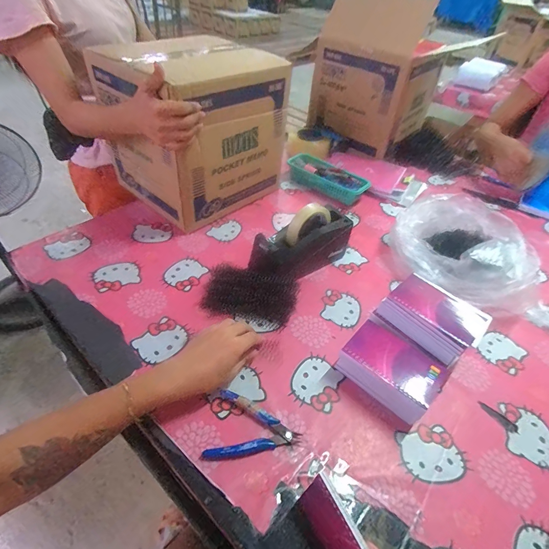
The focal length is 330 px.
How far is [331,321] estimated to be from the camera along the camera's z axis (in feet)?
1.945

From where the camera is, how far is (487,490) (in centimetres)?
41.9

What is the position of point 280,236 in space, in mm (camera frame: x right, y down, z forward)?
(12, -69, 616)

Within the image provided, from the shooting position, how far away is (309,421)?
18.22 inches

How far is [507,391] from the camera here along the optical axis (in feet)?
1.709

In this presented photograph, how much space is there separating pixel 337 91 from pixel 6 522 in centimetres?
170.0

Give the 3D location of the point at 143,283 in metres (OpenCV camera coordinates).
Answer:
(-0.244, 0.018, 0.623)

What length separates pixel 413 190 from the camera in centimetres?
95.7

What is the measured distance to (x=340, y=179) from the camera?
34.88 inches

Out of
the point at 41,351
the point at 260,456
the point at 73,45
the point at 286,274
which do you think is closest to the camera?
the point at 260,456

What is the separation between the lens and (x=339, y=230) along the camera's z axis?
654mm

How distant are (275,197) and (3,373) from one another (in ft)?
4.849

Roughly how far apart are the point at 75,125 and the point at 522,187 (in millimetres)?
1134

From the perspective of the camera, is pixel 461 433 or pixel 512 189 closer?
pixel 461 433

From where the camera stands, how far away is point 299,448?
1.426ft

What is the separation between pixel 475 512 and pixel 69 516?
1.260 m

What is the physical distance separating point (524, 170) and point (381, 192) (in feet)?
1.279

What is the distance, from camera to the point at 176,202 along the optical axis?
717 millimetres

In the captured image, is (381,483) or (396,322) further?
(396,322)

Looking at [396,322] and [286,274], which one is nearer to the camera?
[396,322]

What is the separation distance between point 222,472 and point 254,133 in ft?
2.060

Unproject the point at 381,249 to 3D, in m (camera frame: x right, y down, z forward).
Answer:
(0.243, -0.056, 0.759)

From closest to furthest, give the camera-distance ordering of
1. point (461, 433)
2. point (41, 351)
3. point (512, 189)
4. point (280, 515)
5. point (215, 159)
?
point (280, 515) < point (461, 433) < point (215, 159) < point (512, 189) < point (41, 351)
